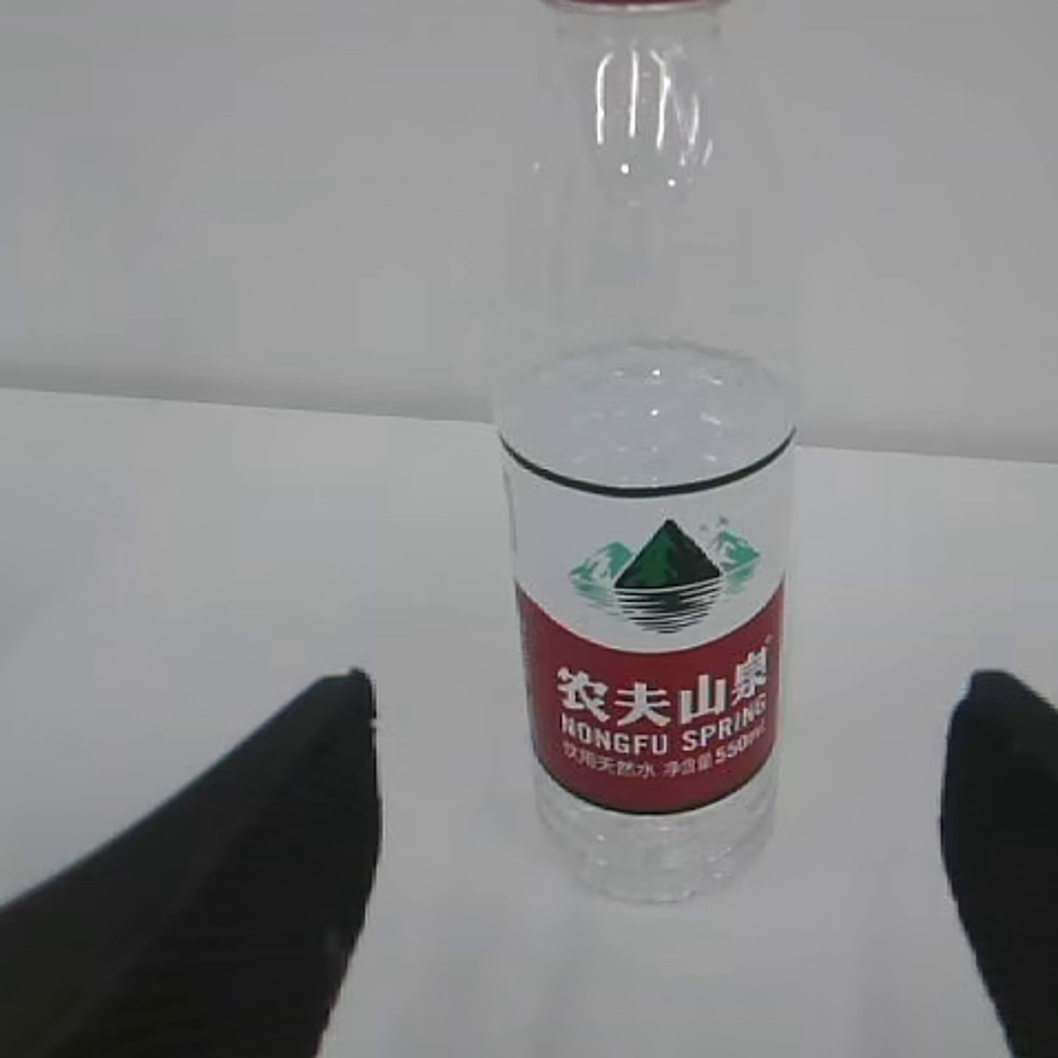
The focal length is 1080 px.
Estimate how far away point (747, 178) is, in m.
0.416
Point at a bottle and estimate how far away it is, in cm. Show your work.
Location: (647, 392)
Endpoints: (503, 448), (791, 448)
Apparent size = 791 - 503 = 288 px
Actual size ≈ 5.7 cm
Distance = focal length · actual size / apparent size = 1080 · 5.7 / 288 = 21.4 cm
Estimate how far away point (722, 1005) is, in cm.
25.1
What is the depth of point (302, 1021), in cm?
9.2
